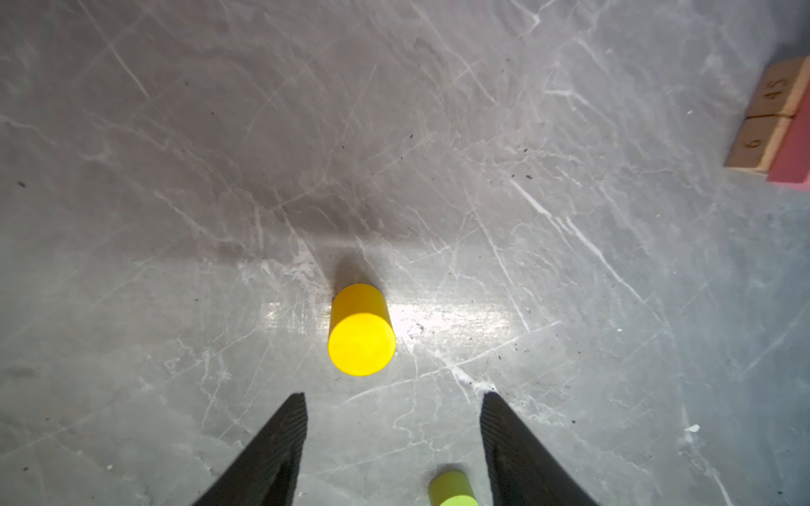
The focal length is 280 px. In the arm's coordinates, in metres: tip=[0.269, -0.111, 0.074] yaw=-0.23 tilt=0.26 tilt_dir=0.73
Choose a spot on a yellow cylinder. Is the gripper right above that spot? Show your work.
Yellow cylinder: at (359, 327)
Going straight down, the gripper lands at: (380, 350)
Gap right in the picture ≈ -0.009 m
Gap up in the picture ≈ 0.010 m
Picture right, in the arm's axes = (cos(yaw), sin(yaw)) = (cos(-0.23), sin(-0.23)) = (0.974, -0.228)
Picture up, in the arm's axes = (-sin(yaw), cos(yaw)) = (0.228, 0.974)
Move = gap right · picture right + gap up · picture up = -0.009 · (0.974, -0.228) + 0.010 · (0.228, 0.974) = (-0.006, 0.012) m
Target = tip + move = (0.269, -0.111) + (-0.006, 0.012) = (0.263, -0.099) m
Length of the move = √((-0.006)² + 0.012²) = 0.013 m
Lined up (within 0.02 m)? 0.013 < 0.02, so yes
